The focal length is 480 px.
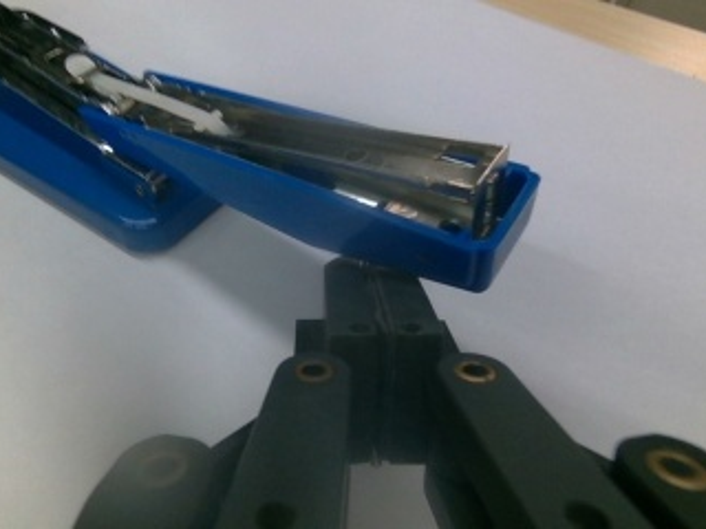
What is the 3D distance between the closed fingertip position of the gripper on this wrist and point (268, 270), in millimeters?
34

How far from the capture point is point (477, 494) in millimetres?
59

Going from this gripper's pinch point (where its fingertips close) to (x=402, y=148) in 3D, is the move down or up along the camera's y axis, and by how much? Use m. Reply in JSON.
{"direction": "up", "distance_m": 0.027}

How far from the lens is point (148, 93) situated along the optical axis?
127mm

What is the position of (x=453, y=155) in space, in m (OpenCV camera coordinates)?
(0.017, -0.019, 0.083)

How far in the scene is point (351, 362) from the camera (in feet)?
0.249

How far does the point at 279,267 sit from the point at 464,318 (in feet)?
0.174

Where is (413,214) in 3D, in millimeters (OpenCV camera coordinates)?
(10, -8, 83)

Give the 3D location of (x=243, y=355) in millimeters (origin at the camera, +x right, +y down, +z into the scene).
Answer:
(-28, 23, 119)

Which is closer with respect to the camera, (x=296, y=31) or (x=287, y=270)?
(x=287, y=270)

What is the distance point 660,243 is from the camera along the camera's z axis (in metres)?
0.155

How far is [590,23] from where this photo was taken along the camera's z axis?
0.939ft

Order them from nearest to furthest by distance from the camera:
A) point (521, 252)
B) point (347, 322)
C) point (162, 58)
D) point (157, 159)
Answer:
point (347, 322), point (157, 159), point (521, 252), point (162, 58)

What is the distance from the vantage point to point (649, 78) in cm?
21.3

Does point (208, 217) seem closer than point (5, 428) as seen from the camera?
No

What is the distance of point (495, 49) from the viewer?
8.55 inches

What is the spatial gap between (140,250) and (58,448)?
54 mm

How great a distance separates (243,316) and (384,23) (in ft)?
0.546

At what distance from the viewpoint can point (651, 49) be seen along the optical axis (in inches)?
10.71

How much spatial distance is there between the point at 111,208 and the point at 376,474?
0.324 feet

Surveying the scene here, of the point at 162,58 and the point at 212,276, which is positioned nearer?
the point at 212,276

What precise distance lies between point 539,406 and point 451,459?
14mm

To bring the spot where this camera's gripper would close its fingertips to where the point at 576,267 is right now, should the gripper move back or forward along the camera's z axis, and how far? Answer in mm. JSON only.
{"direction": "forward", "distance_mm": 33}

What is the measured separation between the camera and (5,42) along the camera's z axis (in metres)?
0.140

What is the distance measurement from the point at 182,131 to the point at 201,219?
1.44 inches

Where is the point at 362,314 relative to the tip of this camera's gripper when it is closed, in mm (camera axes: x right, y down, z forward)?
(0, 2, -31)

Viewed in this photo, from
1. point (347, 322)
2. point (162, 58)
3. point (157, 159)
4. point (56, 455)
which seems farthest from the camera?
point (162, 58)
